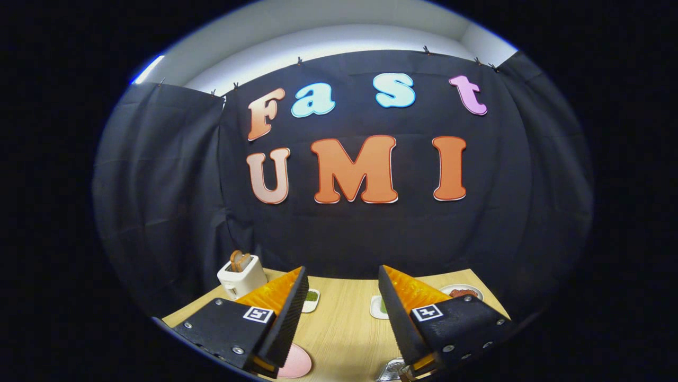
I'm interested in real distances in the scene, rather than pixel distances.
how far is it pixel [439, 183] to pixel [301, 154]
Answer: 0.617 meters
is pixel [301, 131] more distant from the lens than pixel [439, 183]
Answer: Yes
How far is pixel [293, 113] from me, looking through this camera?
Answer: 0.722 meters
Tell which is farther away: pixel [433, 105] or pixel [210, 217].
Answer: Pixel [210, 217]
